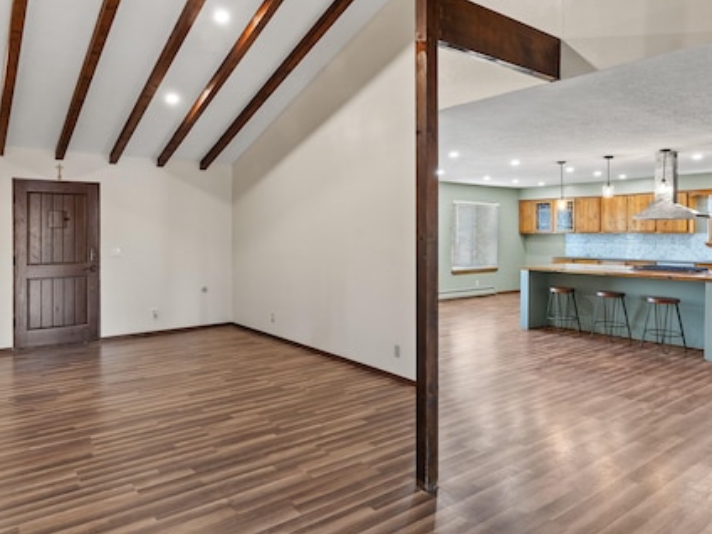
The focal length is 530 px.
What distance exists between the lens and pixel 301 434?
3.88 m

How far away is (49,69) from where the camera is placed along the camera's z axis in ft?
17.1

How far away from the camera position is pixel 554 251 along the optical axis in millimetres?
12564

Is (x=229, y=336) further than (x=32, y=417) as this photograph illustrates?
Yes

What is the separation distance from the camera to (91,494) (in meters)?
3.00

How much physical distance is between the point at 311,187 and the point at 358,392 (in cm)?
275

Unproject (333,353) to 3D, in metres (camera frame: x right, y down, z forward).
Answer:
(-0.27, 1.01, 6.25)

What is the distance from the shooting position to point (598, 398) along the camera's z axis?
4674 mm

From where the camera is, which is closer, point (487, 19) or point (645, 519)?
point (645, 519)

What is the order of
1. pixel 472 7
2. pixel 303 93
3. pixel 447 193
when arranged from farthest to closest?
1. pixel 447 193
2. pixel 303 93
3. pixel 472 7

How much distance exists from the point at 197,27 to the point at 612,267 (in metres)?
6.25

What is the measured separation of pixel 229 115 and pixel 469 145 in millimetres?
3117

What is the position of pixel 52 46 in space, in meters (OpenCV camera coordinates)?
(-2.87, -2.09, 4.88)

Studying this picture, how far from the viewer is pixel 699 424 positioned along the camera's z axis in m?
4.08

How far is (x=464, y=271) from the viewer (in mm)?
11597

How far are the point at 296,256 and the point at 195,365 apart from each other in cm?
187

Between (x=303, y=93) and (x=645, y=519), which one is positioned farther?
(x=303, y=93)

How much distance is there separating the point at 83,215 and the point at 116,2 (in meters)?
3.79

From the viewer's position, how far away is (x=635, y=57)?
3.60 meters

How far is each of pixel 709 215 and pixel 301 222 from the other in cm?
735

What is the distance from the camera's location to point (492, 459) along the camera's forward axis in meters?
3.46

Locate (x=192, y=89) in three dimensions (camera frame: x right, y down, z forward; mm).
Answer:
(-1889, -2046, 6003)

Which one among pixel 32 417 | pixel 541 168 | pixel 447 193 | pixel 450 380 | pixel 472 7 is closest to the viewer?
pixel 472 7
